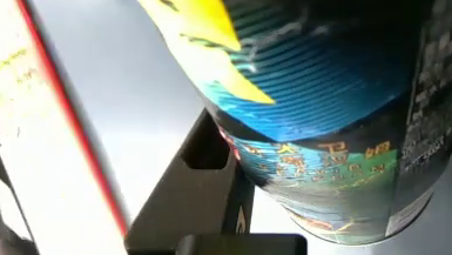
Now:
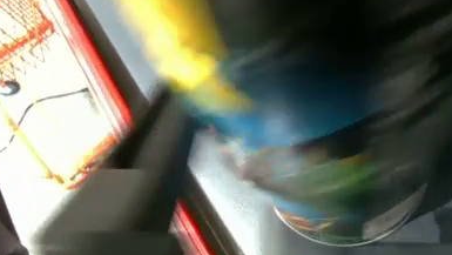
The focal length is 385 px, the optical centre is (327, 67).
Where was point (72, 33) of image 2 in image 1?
[86, 166]
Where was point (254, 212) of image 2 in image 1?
out of view
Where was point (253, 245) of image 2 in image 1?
out of view
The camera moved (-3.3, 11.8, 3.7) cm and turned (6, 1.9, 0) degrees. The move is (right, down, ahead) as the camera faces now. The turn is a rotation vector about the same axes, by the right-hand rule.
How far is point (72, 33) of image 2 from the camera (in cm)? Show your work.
Same point in image 1: (86, 166)
Lens distortion: small
Corrected for the turn = (86, 166) rotated by (-6, -1.9, 0) degrees = (59, 213)
Disparity in y = 213 - 33 = 180 px
Pixels from centre = 213 - 67 = 146 px
Depth = (focal length * move down - pixels from centre * move ahead) / disparity = (385 * 11.8 - 146 * 3.7) / 180 = (4543 - 540.2) / 180 = 4002.8 / 180 = 22.2 cm
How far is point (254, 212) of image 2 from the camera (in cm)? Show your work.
Same point in image 1: out of view, so can't triangulate
Estimated depth ~ 16.0 cm
